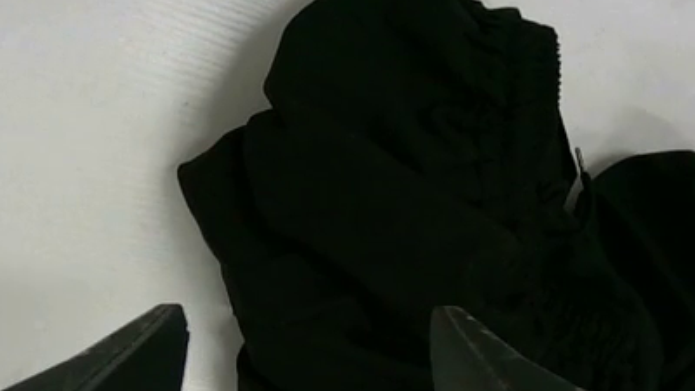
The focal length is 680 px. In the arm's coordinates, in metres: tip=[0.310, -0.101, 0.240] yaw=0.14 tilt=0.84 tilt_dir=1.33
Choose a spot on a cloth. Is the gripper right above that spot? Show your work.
Cloth: at (403, 176)
Where the gripper would land: (168, 217)
Gap right in the image ≈ 0.088 m
Gap up in the image ≈ 0.024 m
Image right, in the arm's axes = (cos(yaw), sin(yaw)) = (cos(0.14), sin(0.14)) = (0.990, 0.140)
Image up, in the arm's axes = (-sin(yaw), cos(yaw)) = (-0.140, 0.990)
Move = gap right × image right + gap up × image up = 0.088 × (0.990, 0.140) + 0.024 × (-0.140, 0.990) = (0.084, 0.036) m
New position = tip + move = (0.310, -0.101) + (0.084, 0.036) = (0.394, -0.065) m
Length of the move = √(0.084² + 0.036²) = 0.091 m
Lined up (within 0.02 m)? 0.091 ≥ 0.02, so no
